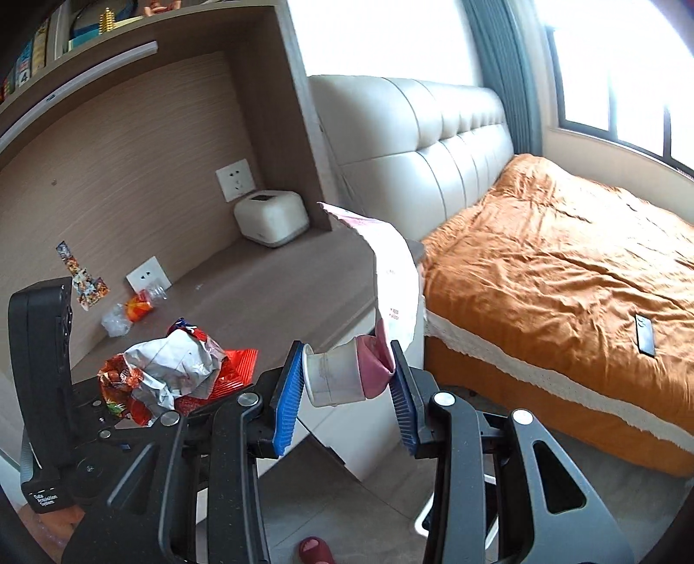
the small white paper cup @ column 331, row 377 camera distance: 10 cm
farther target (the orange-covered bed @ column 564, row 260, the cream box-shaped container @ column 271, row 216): the orange-covered bed
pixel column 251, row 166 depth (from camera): 58 cm
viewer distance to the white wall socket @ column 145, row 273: 47 cm
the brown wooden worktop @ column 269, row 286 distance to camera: 43 cm
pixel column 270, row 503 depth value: 73 cm
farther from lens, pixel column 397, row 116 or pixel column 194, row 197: pixel column 397, row 116
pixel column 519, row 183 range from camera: 115 cm
